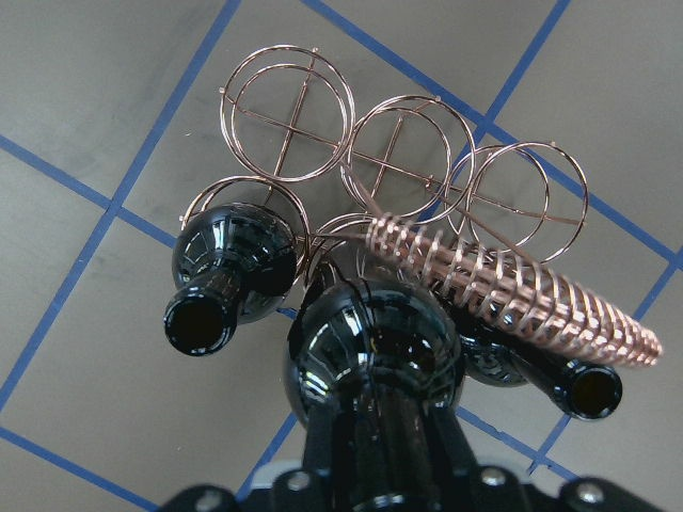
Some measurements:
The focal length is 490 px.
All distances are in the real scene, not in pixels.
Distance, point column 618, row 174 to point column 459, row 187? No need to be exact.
Around 0.15 metres.
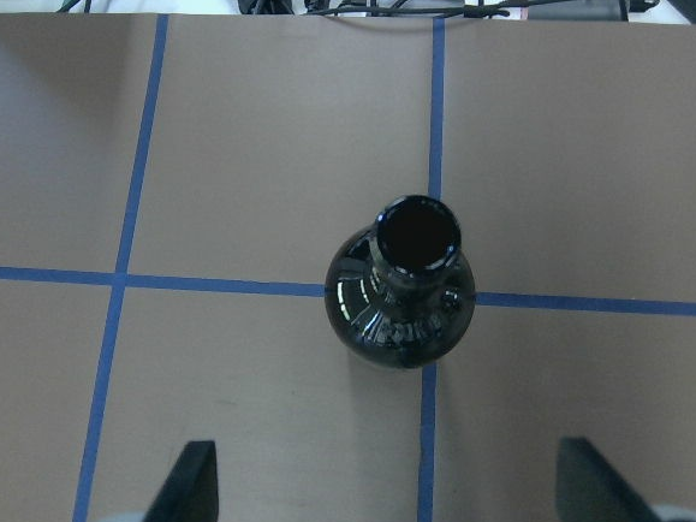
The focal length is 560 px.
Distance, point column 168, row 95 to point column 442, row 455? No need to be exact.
Around 0.36 metres.
